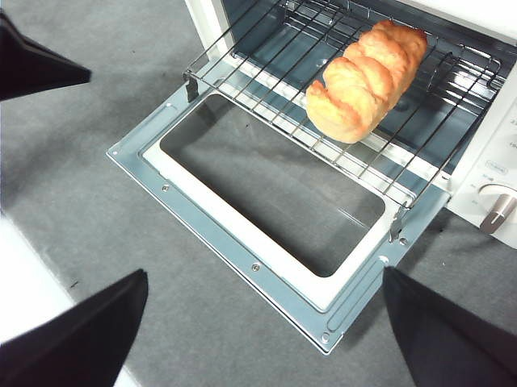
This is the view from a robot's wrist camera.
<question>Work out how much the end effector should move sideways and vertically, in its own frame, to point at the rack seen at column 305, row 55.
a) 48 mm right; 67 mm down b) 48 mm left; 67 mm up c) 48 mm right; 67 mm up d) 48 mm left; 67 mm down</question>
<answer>c)</answer>
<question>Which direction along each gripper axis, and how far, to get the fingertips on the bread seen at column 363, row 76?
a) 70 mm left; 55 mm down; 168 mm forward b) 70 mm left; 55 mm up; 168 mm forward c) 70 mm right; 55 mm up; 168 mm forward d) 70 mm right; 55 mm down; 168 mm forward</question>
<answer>c)</answer>
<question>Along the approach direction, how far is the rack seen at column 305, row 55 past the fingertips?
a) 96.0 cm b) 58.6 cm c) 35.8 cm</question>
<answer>c)</answer>
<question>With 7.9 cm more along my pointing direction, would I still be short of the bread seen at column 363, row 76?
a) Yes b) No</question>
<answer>a)</answer>
